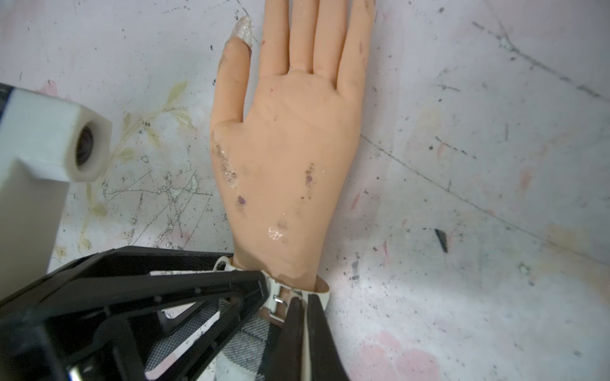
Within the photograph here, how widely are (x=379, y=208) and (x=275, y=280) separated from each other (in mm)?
71

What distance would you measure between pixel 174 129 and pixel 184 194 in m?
0.055

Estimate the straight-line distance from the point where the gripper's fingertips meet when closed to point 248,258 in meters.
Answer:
0.040

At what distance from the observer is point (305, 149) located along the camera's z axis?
10.7 centimetres

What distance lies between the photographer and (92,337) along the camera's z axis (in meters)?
0.076

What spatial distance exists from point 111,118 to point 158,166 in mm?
85

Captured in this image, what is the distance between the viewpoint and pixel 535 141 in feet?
0.329

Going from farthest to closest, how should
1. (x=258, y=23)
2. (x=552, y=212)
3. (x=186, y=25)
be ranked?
(x=186, y=25)
(x=258, y=23)
(x=552, y=212)

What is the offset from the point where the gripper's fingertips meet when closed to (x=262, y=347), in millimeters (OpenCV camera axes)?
(-21, 26, 14)

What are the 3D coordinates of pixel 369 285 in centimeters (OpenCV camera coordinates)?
(4.2, 5.7, 13.3)

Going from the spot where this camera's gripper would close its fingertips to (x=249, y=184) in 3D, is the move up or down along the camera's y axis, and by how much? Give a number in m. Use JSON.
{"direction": "up", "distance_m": 0.052}

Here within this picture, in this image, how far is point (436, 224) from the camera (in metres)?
0.117

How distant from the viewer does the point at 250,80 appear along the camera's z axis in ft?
0.520

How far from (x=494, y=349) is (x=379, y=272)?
6.3 centimetres

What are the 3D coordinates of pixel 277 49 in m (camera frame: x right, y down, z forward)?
(-0.013, -0.071, 0.118)

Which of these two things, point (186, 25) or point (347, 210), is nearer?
point (347, 210)

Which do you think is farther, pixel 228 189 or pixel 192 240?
pixel 192 240

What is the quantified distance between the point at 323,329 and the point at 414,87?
120mm

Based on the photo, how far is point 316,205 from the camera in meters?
0.108

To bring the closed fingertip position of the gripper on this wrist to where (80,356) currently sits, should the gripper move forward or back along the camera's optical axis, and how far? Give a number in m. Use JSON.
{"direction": "back", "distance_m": 0.022}

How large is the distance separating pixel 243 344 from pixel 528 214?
15.4cm

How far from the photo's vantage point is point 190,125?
0.601 ft

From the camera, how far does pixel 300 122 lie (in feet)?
0.354

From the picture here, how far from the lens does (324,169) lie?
0.350ft

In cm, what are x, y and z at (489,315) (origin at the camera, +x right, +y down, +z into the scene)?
(9.7, 6.2, 11.0)

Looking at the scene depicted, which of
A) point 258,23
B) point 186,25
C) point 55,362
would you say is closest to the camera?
point 55,362

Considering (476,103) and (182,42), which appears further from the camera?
(182,42)
